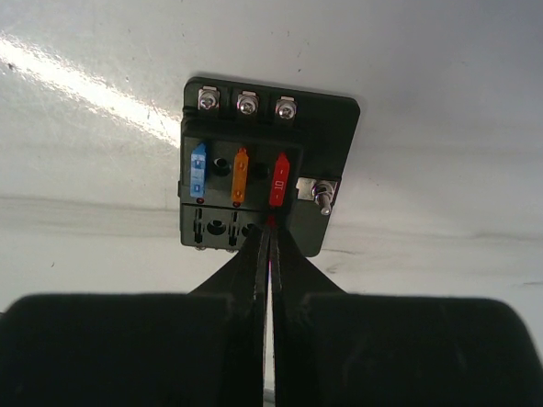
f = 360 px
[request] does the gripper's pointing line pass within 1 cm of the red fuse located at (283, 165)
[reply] No.
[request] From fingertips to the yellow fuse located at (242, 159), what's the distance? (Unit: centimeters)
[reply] 3.3 cm.
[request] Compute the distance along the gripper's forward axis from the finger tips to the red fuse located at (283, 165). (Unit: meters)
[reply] 0.013 m.
